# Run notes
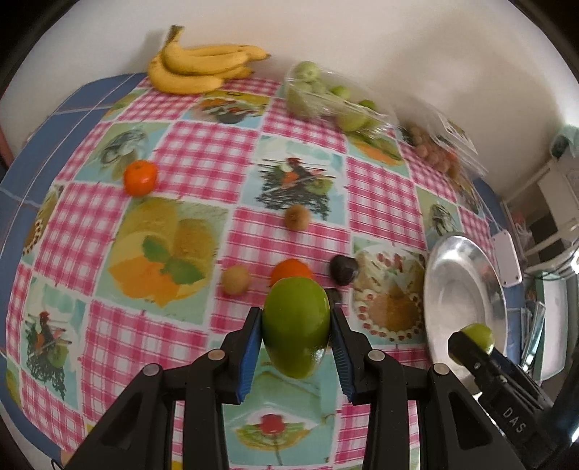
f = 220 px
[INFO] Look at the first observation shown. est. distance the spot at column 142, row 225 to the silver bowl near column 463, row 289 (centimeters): 41.3
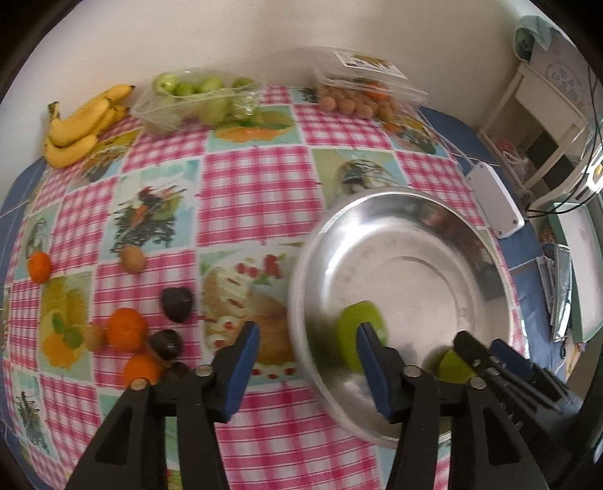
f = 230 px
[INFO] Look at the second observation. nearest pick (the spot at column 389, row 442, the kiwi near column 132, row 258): spot at column 389, row 442
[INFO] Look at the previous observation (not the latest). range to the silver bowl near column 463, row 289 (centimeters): 25.5
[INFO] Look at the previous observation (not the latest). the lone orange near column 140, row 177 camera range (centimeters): 16.6
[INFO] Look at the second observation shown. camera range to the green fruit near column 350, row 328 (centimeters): 15.1
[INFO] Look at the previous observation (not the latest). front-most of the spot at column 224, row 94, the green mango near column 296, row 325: green mango near column 296, row 325
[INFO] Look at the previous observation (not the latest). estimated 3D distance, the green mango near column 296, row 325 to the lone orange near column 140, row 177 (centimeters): 19.3
